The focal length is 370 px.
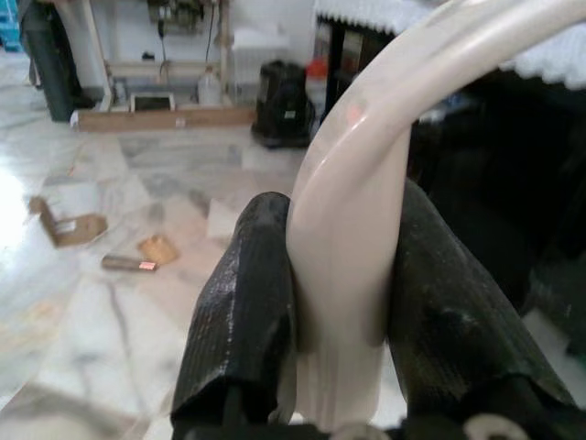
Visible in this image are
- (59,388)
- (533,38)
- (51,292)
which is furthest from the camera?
(51,292)

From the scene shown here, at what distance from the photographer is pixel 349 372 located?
78 millimetres

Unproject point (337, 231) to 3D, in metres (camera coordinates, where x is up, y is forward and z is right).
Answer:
(-0.003, 0.060, 0.007)

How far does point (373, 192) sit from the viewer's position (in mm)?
59

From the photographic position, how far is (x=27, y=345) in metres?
0.889

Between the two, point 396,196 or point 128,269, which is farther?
point 128,269

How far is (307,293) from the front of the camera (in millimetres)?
69

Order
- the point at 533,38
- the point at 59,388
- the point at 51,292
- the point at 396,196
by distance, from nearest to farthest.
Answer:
the point at 396,196, the point at 533,38, the point at 59,388, the point at 51,292

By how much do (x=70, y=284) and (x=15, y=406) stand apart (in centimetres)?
34.1

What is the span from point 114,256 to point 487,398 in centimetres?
125.1

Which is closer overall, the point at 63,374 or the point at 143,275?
the point at 63,374

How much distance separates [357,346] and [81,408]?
36.89 inches

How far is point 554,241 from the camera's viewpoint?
0.966 metres

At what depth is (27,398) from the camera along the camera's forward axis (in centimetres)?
79.9

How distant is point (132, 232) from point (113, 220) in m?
0.107

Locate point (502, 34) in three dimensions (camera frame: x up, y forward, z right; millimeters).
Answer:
(38, 78, 44)

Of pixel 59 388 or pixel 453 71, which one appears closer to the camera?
pixel 453 71

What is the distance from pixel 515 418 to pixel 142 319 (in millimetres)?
1030

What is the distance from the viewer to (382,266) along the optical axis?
0.063 meters

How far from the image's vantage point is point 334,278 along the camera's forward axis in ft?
0.214

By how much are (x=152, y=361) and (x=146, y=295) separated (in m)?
0.218

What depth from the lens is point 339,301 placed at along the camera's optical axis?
6.8 cm

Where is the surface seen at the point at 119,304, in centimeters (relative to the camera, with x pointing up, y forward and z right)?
(-25.2, 100.7, -47.3)
